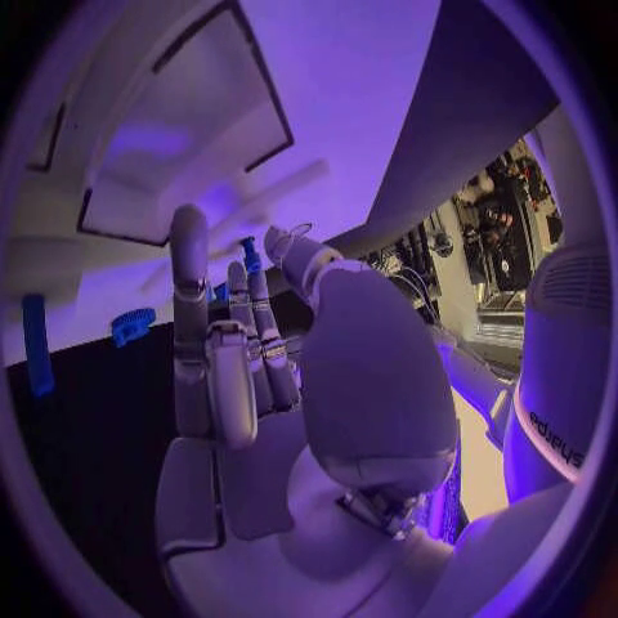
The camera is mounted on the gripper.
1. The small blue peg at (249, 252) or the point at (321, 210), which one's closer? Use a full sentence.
In the comparison between the point at (321, 210) and the small blue peg at (249, 252), the closer to the camera is the small blue peg at (249, 252).
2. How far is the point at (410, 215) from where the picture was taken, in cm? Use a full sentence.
The distance between the lens and the point at (410, 215) is 29.3 centimeters.
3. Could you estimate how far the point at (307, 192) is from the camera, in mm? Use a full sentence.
The point at (307, 192) appears at a camera distance of 110 millimeters.
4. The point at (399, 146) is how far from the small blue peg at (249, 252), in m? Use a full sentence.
Measured point to point, the small blue peg at (249, 252) and the point at (399, 146) are 0.129 meters apart.
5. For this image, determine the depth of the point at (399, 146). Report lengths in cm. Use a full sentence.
Looking through the camera, the point at (399, 146) is about 9.1 centimeters away.
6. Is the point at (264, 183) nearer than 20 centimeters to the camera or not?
yes
